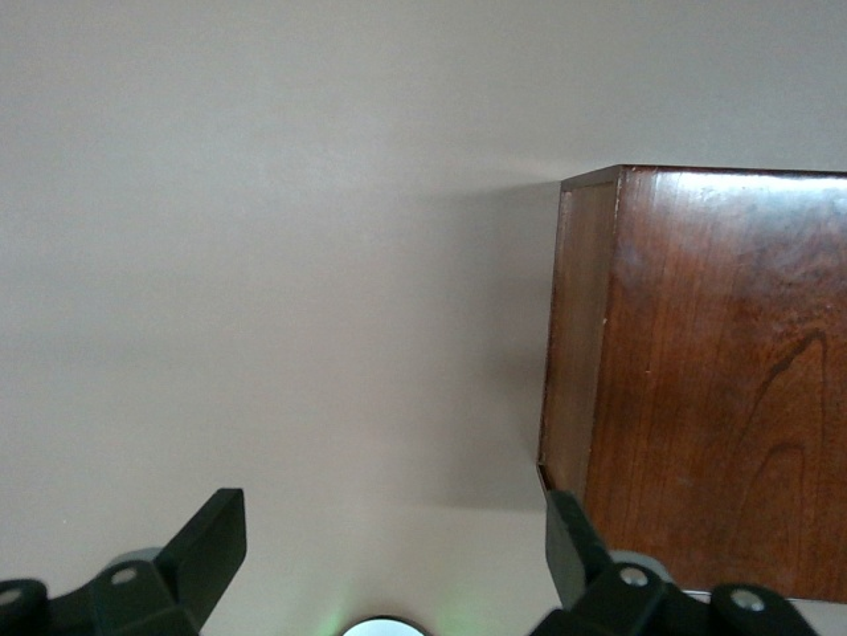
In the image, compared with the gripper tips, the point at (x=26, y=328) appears higher.
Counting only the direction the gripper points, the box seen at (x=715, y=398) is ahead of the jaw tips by 23.0 cm.
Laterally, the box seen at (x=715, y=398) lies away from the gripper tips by 23.2 cm to the right.
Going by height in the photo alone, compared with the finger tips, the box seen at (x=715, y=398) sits higher.
